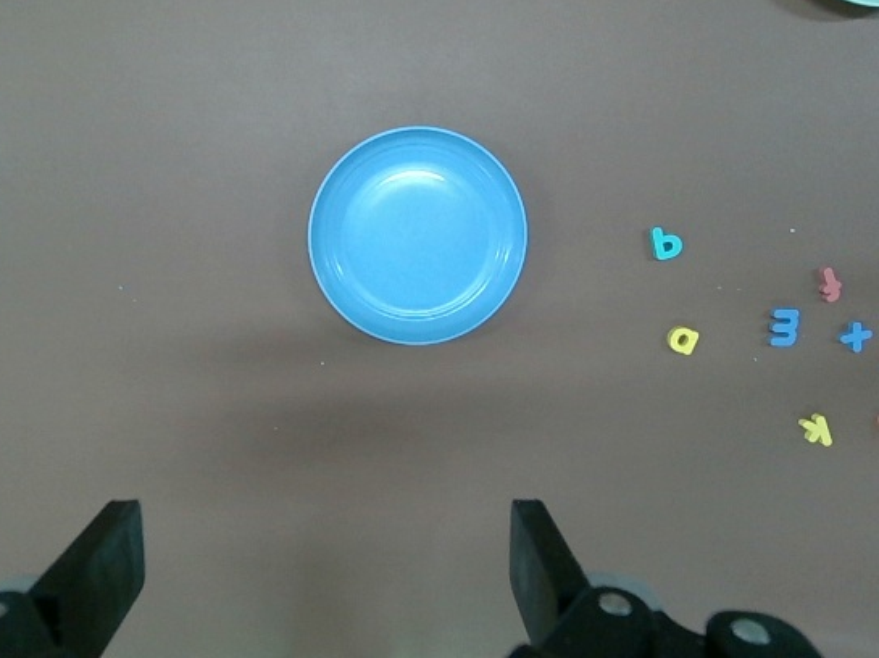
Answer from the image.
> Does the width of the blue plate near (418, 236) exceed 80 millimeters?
Yep.
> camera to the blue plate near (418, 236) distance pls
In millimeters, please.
Roughly 579 millimeters.
